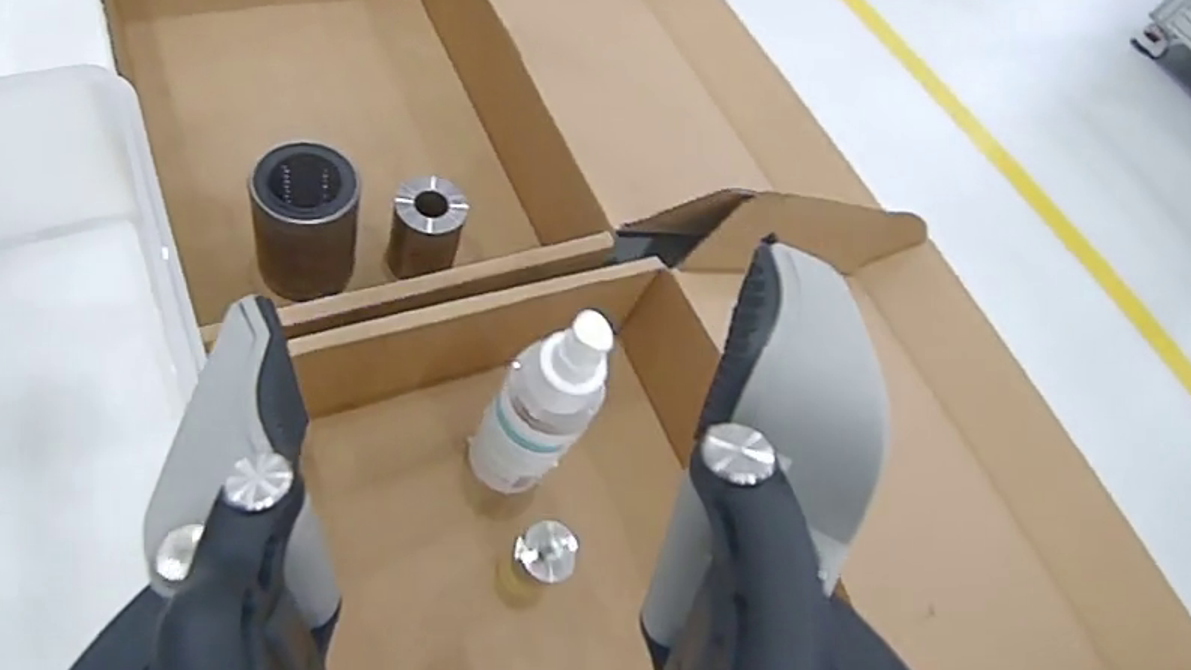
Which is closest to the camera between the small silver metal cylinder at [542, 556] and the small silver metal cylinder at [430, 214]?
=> small silver metal cylinder at [542, 556]
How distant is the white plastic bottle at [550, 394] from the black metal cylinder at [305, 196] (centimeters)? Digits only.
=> 17.3
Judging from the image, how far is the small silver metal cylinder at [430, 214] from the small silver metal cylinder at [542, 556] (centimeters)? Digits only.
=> 18.5
